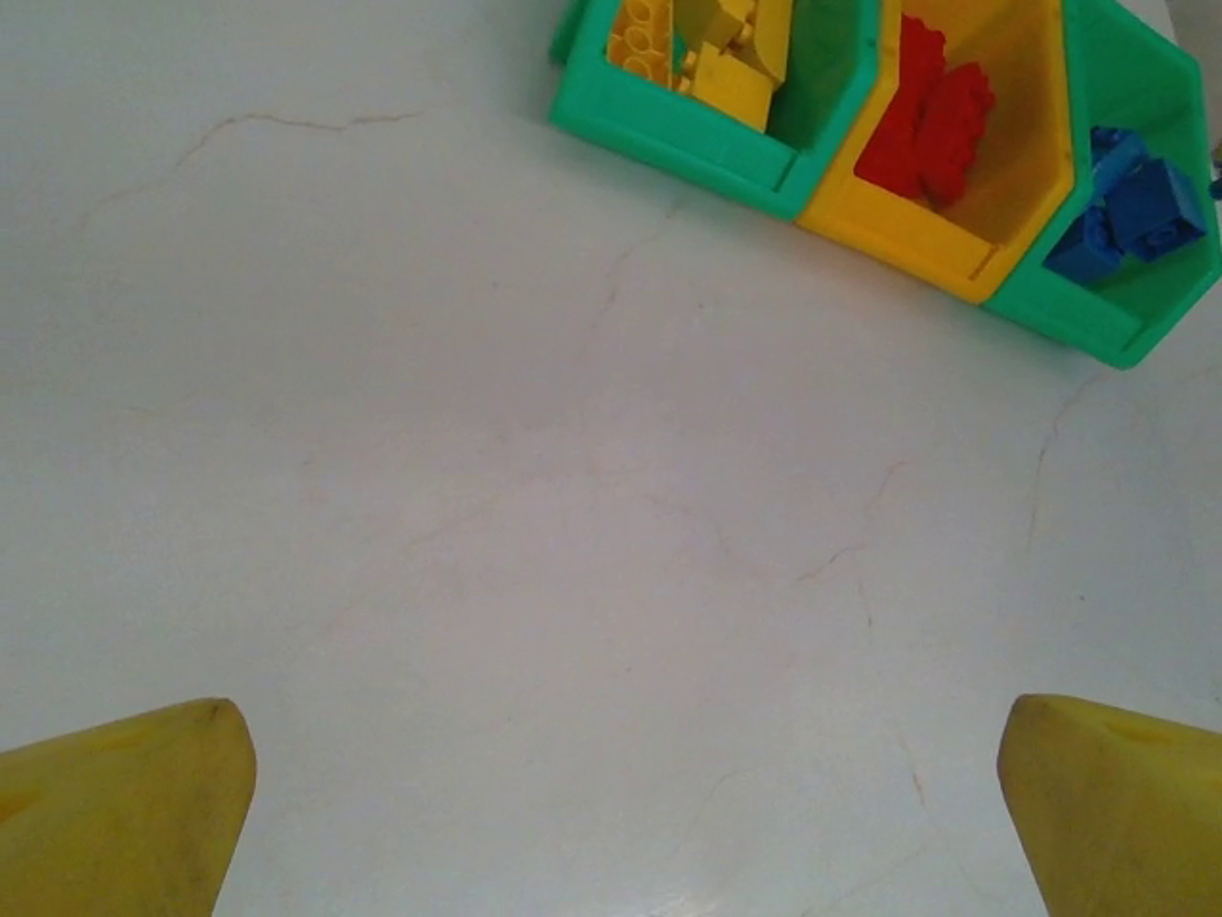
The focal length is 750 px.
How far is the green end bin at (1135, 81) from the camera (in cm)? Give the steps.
Actual span ≈ 18.5 cm
Edge pixels: (1086, 351), (1168, 41)
Apparent span = √((1168 - 1086)² + (351 - 41)²) = 321 px
Depth = focal length × actual span / apparent span = 750 × 18.5 / 321 = 43.2 cm
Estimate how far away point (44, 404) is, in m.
0.227
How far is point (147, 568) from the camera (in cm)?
22.9
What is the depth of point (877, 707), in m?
0.337
